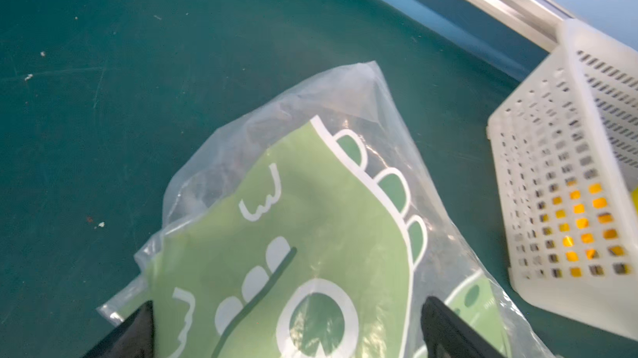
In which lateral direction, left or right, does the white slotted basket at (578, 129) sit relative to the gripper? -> Right
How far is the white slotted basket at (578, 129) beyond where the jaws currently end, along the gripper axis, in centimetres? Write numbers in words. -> Twelve centimetres
